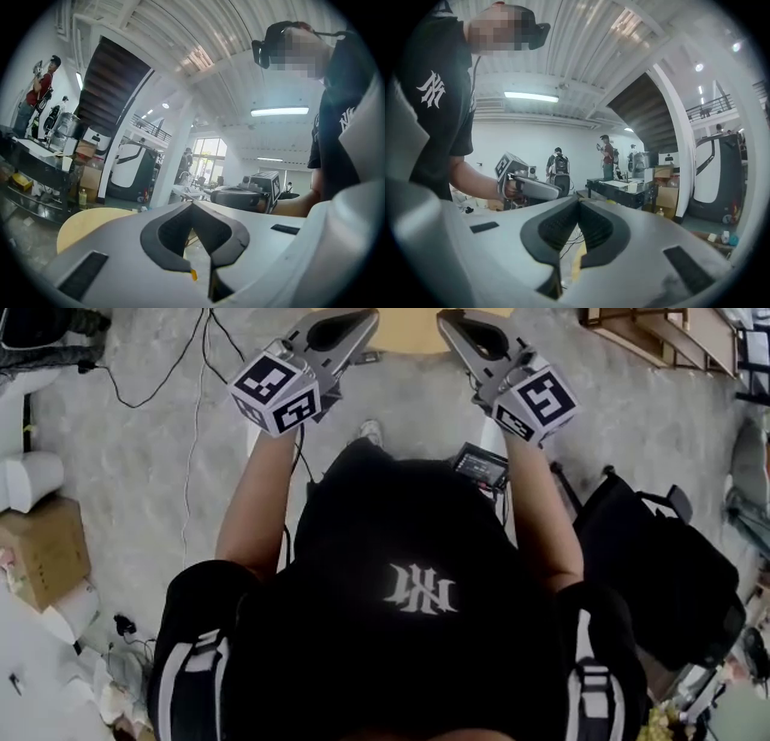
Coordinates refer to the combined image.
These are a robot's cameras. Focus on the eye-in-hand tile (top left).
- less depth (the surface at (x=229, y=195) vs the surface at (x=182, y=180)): the surface at (x=229, y=195)
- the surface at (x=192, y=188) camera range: 6.5 feet
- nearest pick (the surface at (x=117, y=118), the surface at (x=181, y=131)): the surface at (x=181, y=131)
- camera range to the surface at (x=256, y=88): 4.3 feet
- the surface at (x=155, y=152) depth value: 5.6 feet
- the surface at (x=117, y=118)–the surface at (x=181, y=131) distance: 6.5 feet
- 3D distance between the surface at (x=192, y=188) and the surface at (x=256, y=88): 8.2 feet
